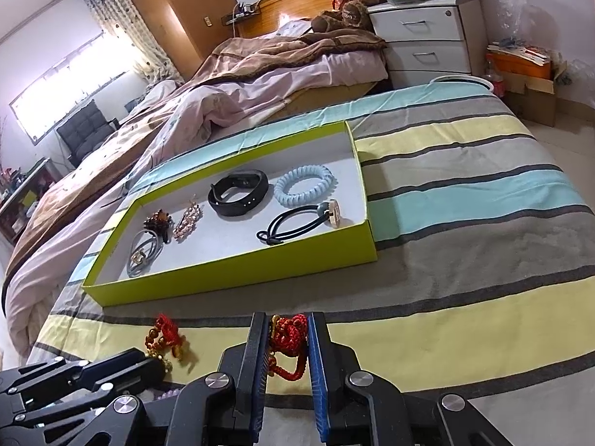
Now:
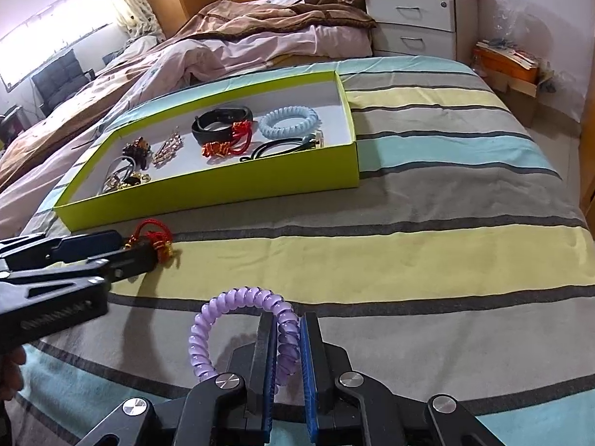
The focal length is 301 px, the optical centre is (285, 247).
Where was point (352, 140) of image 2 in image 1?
[365, 216]
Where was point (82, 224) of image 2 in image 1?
[111, 301]
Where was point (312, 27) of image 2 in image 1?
[324, 57]
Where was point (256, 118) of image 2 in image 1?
[271, 180]
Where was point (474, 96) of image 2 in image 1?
[494, 123]
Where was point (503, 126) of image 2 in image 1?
[527, 157]
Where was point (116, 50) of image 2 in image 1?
[137, 97]
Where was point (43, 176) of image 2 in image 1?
[75, 235]
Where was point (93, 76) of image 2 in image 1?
[117, 125]
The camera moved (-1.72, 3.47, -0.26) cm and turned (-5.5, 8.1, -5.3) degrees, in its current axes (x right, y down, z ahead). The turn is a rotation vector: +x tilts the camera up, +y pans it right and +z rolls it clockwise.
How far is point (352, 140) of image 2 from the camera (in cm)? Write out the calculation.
Match in image 1: (365, 216)
Lens distortion: too large to triangulate
Depth ≈ 16.8 cm
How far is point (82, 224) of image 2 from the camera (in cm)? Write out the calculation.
Match in image 1: (111, 301)
Lens distortion: too large to triangulate
Depth ≈ 23.7 cm
